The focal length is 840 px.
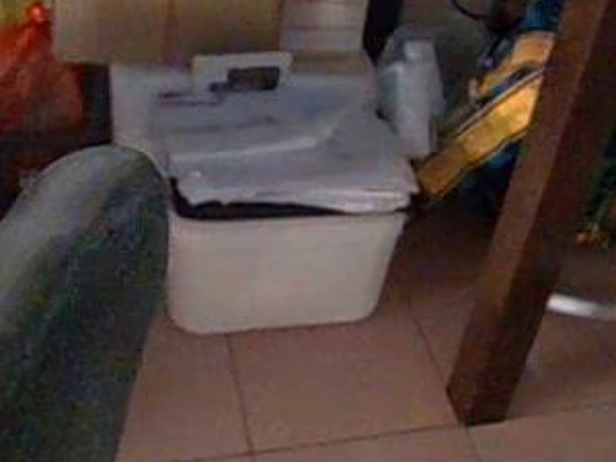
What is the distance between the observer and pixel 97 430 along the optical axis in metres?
0.084

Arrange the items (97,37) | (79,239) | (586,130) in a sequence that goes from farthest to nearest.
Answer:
1. (97,37)
2. (586,130)
3. (79,239)

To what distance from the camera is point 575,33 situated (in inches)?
29.51

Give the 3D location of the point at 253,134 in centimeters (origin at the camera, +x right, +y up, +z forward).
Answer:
(-6.9, 12.3, 106.2)

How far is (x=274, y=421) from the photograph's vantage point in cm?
103.6

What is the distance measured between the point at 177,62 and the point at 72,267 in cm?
108.4

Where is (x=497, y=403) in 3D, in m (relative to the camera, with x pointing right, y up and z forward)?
(0.236, -0.214, 1.041)

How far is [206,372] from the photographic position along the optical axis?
3.562 ft

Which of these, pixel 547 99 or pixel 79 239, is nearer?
pixel 79 239

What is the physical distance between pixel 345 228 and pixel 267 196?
11.2cm

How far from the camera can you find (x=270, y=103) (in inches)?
44.00

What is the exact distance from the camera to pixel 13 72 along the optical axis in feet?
3.649

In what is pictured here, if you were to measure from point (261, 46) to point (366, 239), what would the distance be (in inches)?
12.00

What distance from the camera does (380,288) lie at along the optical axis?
1246 mm

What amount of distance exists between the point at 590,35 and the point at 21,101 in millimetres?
763

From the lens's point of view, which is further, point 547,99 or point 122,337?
point 547,99

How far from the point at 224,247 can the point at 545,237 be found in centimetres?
38.9

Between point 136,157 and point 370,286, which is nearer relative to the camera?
point 136,157

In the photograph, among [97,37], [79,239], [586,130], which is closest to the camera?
[79,239]

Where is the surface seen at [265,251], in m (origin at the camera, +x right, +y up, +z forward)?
(-0.052, -0.024, 1.053)

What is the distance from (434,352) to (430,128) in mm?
311

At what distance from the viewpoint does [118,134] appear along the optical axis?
3.779 feet

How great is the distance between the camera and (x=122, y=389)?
0.298 feet
